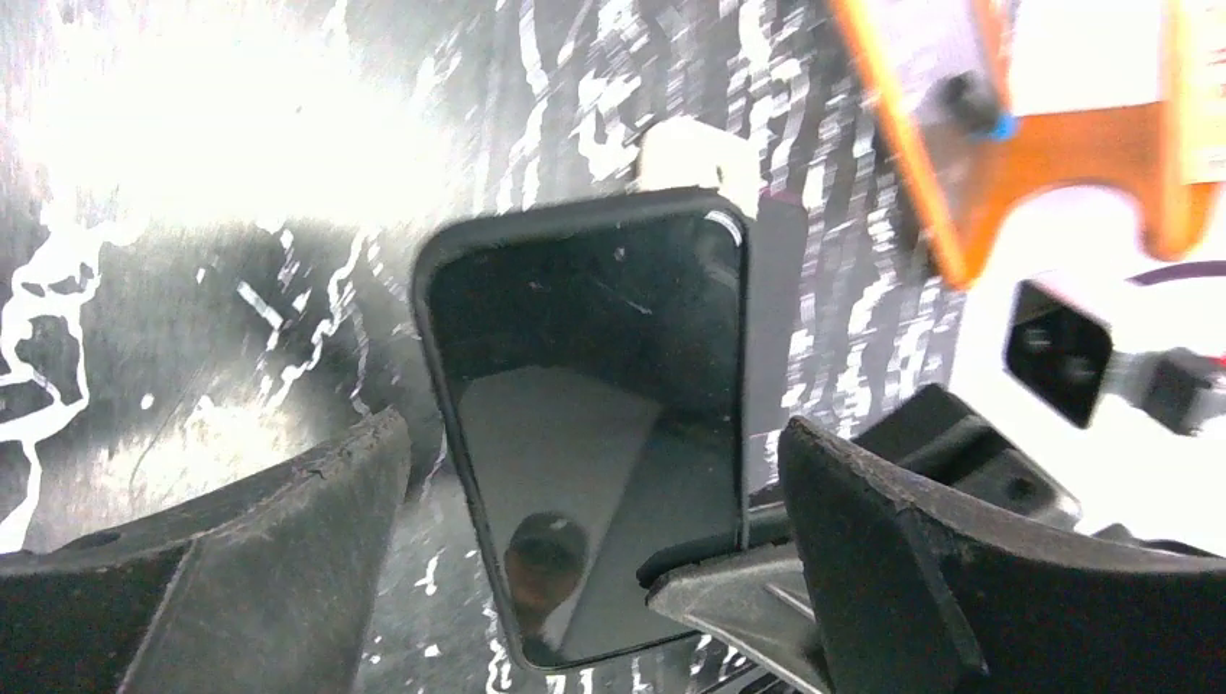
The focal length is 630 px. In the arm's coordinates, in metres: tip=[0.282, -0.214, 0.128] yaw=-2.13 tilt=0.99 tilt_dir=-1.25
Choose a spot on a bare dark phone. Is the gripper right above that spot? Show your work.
Bare dark phone: pixel (580, 297)
Going straight down, the gripper lands at: (591, 427)
Offset right in the picture ≈ -0.013 m
Offset up in the picture ≈ 0.033 m
Picture right, in the arm's axes = (cos(yaw), sin(yaw)) = (cos(-2.13), sin(-2.13)) = (-0.531, -0.848)
Picture up, in the arm's axes = (-sin(yaw), cos(yaw)) = (0.848, -0.531)
Move = offset right * picture right + offset up * picture up = -0.013 * (-0.531, -0.848) + 0.033 * (0.848, -0.531) = (0.035, -0.006) m
Target = tip + move = (0.282, -0.214) + (0.035, -0.006) = (0.317, -0.220) m
Distance to move = sqrt(0.035^2 + (-0.006)^2) = 0.036 m
Lined up (within 0.02 m)? 0.036 >= 0.02, so no
